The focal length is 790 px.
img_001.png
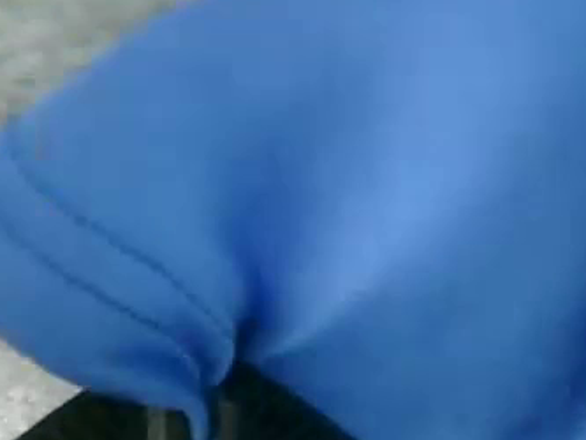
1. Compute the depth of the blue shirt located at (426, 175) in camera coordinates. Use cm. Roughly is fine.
9
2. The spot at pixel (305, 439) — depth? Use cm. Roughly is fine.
11
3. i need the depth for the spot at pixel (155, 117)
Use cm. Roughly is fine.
9
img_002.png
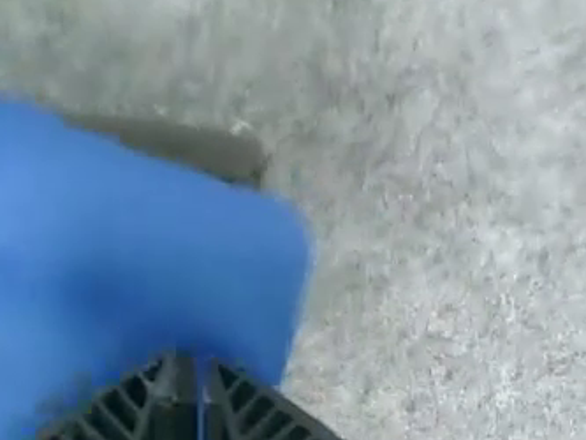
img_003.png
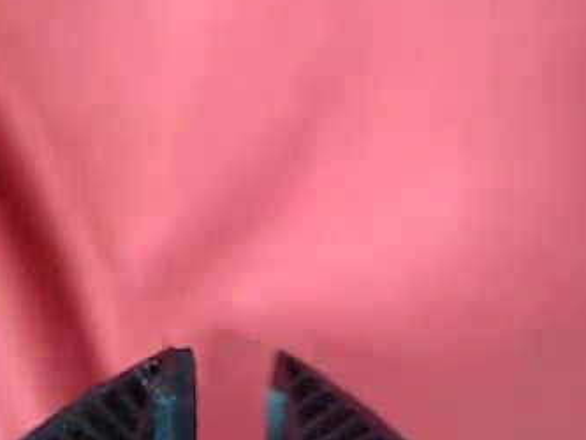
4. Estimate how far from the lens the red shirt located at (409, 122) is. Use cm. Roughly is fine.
13
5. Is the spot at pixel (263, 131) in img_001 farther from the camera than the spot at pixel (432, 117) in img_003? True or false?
False.
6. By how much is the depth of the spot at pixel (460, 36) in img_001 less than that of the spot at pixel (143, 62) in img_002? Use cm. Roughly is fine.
14
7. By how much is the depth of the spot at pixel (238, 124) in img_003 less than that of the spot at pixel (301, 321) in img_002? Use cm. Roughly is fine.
10
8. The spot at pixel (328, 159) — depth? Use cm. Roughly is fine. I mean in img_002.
23
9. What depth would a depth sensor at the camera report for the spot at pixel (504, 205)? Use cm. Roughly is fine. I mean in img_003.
13
